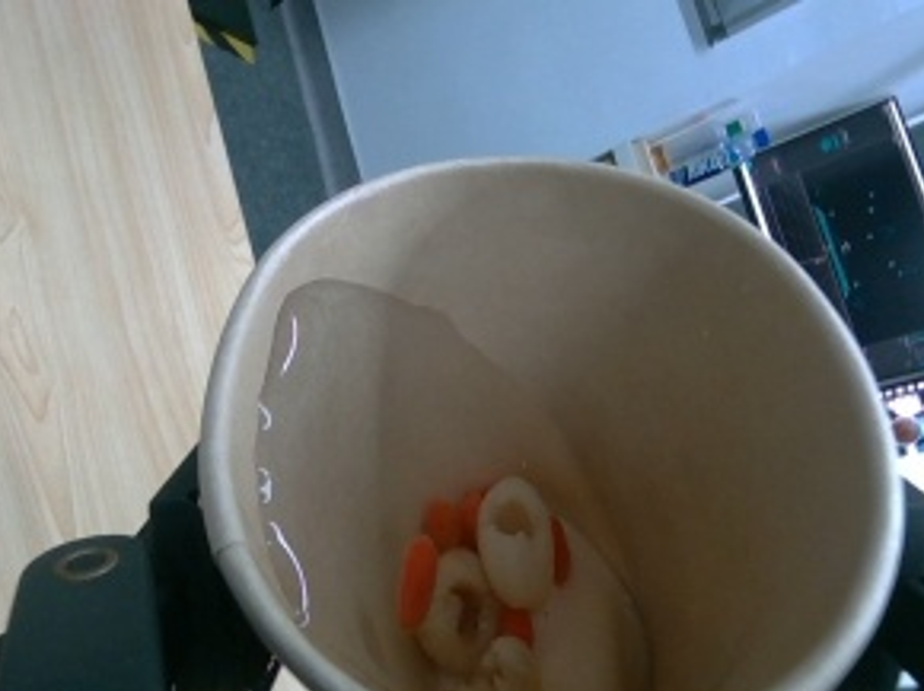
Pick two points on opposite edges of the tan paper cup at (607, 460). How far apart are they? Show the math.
Actual size ≈ 7.2 cm
Endpoints: (202, 460), (890, 460)
Apparent size = 890 - 202 = 688 px
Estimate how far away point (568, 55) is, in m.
1.440
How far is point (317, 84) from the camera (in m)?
1.737
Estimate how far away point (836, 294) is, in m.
1.599
